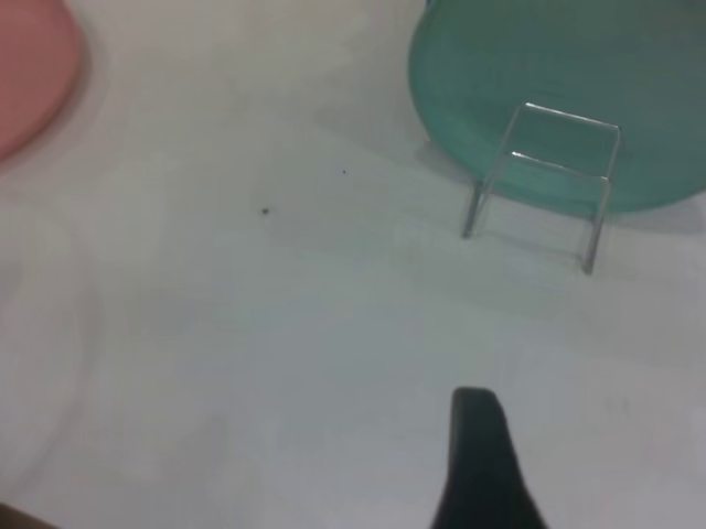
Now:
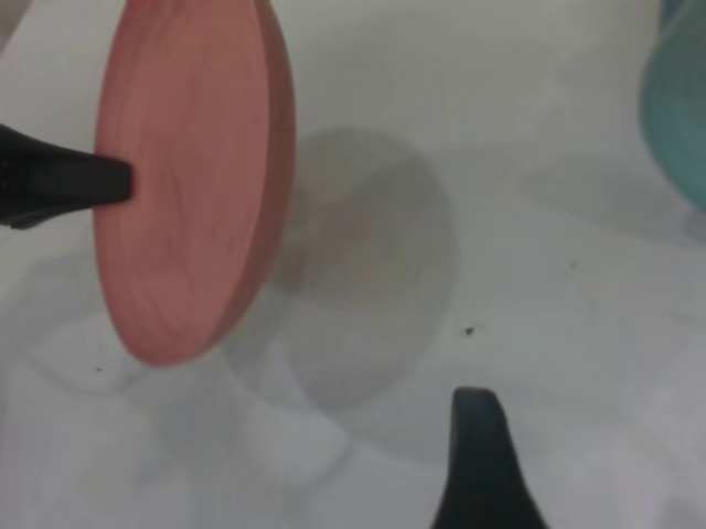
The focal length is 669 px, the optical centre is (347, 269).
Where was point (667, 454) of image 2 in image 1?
[395, 291]
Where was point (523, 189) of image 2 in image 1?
[313, 116]
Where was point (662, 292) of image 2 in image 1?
[400, 194]
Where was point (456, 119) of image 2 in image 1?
[264, 57]
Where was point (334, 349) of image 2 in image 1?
[150, 219]
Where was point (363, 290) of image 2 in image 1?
[179, 175]
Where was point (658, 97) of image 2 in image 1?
[419, 51]
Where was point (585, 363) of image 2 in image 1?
[348, 235]
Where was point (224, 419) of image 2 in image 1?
[35, 270]
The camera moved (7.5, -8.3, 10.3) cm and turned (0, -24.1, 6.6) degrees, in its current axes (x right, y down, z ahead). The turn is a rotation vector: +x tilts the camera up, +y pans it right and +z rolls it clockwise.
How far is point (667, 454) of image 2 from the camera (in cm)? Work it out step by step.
In image 1: (395, 291)
Lens distortion: small
Without the rotation = (395, 291) rotated by (0, 24.1, -6.6) degrees = (708, 270)
Parallax in y = 270 - 454 = -184 px
Pixels from centre = 270 - 269 = 1 px
Depth = (focal length × move down - pixels from centre × move ahead) / parallax = (669 × (-8.3) - 1 × 10.3) / (-184) = (-5552.7 - 10.3) / (-184) = -5563 / (-184) = 30.2 cm
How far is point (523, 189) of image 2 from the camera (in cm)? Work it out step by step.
In image 1: (313, 116)
Lens distortion: small
Without the rotation = (313, 116) rotated by (0, 24.1, -6.6) degrees = (586, 94)
Parallax in y = 94 - 189 = -95 px
Pixels from centre = 94 - 269 = -175 px
Depth = (focal length × move down - pixels from centre × move ahead) / parallax = (669 × (-8.3) - (-175) × 10.3) / (-95) = (-5552.7 - (-1802.5)) / (-95) = -3750.2 / (-95) = 39.5 cm
